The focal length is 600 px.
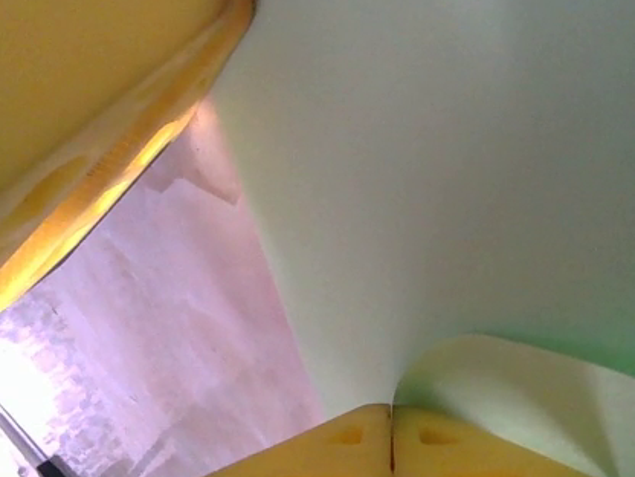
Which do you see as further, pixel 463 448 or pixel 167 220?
pixel 167 220

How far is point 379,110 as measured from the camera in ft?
0.236

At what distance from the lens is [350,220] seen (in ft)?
0.280

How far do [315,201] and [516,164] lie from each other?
0.036 meters

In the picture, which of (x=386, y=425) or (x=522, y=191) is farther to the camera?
(x=386, y=425)

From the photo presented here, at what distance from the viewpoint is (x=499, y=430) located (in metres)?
0.081

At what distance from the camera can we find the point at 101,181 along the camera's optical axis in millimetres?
84

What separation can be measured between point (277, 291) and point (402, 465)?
46 mm

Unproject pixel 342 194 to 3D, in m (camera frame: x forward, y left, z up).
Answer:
(0.084, -0.004, 0.006)

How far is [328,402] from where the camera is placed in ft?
0.377

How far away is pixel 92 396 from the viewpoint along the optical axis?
27.2cm

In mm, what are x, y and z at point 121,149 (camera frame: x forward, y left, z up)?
(78, 24, 11)

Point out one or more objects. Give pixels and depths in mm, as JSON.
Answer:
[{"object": "paper", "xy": [583, 112], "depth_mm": 52}]

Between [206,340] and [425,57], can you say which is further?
[206,340]

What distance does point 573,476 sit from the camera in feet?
0.220

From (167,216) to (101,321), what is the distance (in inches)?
3.55

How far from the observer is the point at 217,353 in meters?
0.145

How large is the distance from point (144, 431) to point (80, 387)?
0.218ft
